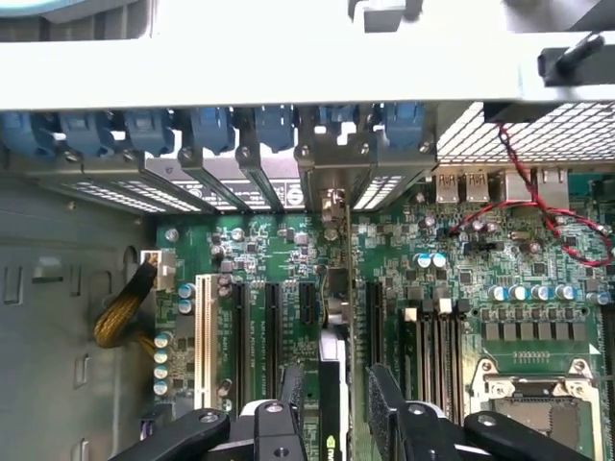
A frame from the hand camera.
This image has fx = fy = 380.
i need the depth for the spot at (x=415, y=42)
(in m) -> 0.088 metres
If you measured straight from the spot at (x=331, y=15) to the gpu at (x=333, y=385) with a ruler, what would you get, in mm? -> 245 millimetres
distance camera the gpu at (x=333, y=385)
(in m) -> 0.153 metres
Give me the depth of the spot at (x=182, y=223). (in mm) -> 241 millimetres
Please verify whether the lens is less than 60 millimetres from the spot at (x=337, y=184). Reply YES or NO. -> NO
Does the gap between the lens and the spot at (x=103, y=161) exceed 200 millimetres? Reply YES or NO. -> NO
